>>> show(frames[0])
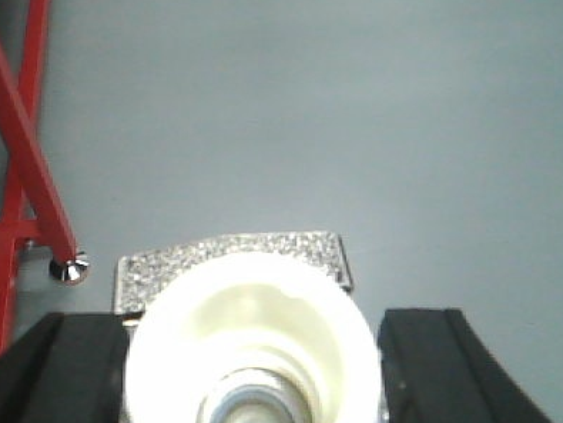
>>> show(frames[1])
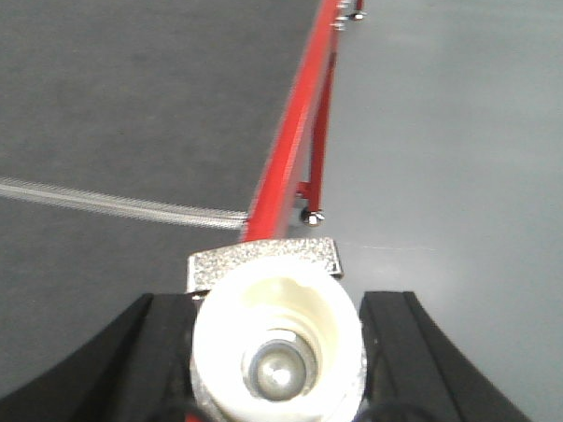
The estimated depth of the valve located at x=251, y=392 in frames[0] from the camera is 14 centimetres.
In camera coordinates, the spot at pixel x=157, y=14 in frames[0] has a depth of 187 centimetres.
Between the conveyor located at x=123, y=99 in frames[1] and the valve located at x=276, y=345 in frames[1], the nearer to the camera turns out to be the valve.
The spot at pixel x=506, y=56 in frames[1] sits 224 centimetres from the camera.
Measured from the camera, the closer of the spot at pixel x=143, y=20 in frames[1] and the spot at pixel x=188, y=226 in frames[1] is the spot at pixel x=188, y=226 in frames[1].
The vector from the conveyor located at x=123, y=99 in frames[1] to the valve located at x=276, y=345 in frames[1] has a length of 67 centimetres.
